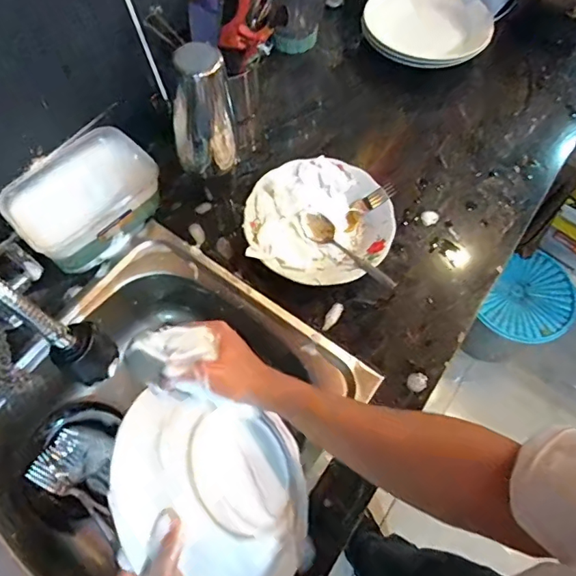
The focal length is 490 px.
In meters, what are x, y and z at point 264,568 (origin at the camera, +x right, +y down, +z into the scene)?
(-0.021, 0.242, 0.447)

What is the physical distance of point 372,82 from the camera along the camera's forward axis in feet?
2.813

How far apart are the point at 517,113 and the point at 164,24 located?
1.997 feet

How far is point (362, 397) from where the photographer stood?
0.623 m

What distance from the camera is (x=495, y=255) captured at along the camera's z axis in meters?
0.718

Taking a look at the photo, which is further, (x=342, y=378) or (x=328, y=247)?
(x=328, y=247)

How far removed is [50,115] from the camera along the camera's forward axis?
24.99 inches

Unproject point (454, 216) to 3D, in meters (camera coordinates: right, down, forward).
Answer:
(0.253, -0.111, 0.748)

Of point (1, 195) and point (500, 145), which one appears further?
point (500, 145)

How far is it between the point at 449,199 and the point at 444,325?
214 mm

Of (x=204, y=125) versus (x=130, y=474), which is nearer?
(x=130, y=474)

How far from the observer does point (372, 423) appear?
1.501 ft

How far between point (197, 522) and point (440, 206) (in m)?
0.558

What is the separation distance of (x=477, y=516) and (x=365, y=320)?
12.08 inches

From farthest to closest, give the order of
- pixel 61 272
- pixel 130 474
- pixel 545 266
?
pixel 545 266
pixel 61 272
pixel 130 474

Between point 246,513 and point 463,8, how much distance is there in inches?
35.13

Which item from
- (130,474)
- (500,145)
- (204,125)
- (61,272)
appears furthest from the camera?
(500,145)

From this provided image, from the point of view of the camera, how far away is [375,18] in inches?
33.87

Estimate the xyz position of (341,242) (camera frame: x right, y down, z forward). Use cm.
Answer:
(7.7, -6.6, 69.6)

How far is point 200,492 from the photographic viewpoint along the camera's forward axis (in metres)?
0.433

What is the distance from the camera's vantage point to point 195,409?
1.564 feet

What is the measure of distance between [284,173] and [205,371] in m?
0.362

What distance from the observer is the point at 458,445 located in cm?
41.8
